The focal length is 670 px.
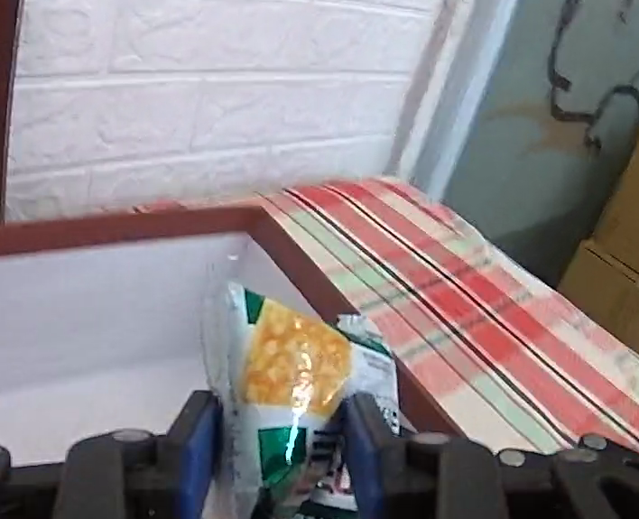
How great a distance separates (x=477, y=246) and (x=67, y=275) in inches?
16.96

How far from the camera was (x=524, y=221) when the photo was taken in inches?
46.86

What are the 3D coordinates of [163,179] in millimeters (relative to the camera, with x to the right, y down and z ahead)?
(-134, -69, 565)

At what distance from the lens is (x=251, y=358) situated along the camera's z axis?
0.451ft

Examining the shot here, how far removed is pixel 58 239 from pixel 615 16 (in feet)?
3.46

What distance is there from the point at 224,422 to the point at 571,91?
3.461ft

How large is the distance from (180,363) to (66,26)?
0.801ft

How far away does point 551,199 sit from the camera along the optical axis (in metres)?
1.22

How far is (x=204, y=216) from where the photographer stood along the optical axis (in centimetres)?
32.3

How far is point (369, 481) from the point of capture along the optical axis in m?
0.10

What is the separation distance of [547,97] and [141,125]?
704 millimetres

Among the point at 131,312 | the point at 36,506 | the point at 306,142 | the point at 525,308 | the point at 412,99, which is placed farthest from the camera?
the point at 412,99

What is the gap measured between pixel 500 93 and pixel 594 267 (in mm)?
604

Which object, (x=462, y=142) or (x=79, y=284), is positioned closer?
(x=79, y=284)

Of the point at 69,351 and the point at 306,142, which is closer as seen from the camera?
the point at 69,351

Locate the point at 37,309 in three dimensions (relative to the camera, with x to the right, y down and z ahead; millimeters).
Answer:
(-132, 24, 295)

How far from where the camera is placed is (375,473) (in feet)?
0.34

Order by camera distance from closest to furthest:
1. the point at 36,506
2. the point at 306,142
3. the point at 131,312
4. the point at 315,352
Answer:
the point at 36,506, the point at 315,352, the point at 131,312, the point at 306,142

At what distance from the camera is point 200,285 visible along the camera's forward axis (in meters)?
0.35

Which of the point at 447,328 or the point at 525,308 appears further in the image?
the point at 525,308

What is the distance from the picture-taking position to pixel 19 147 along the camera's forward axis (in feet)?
1.45

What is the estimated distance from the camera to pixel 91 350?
33.0 centimetres

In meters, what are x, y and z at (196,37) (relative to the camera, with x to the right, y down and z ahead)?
(-0.097, -0.177, 0.508)
